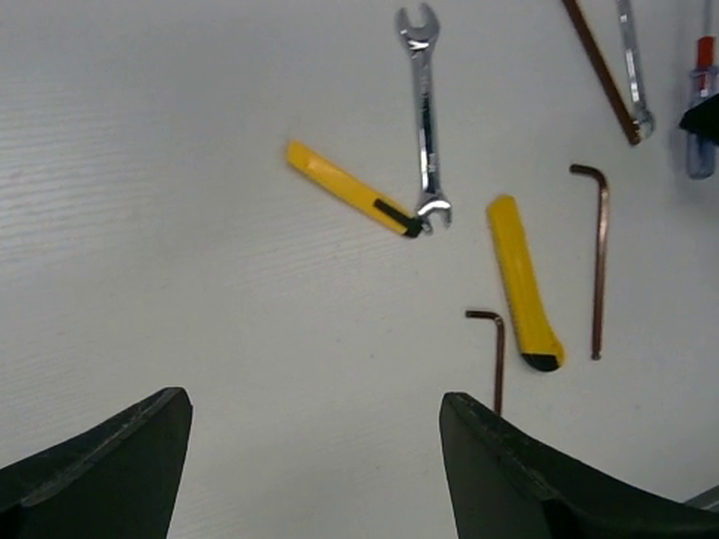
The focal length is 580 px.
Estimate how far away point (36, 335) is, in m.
0.309
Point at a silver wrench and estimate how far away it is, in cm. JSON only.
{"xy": [420, 39], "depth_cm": 37.8}
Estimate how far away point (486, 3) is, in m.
0.398
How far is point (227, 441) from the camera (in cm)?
34.5
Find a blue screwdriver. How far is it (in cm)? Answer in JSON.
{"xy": [701, 151], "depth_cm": 44.6}
